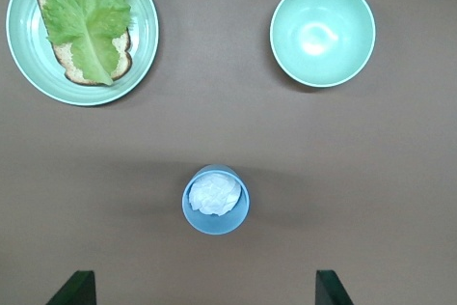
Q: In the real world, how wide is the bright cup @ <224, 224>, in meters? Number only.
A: 0.084
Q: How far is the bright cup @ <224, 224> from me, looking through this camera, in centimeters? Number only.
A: 47.8
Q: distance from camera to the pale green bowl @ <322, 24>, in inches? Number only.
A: 20.1
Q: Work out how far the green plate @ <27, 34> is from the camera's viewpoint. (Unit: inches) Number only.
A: 19.7
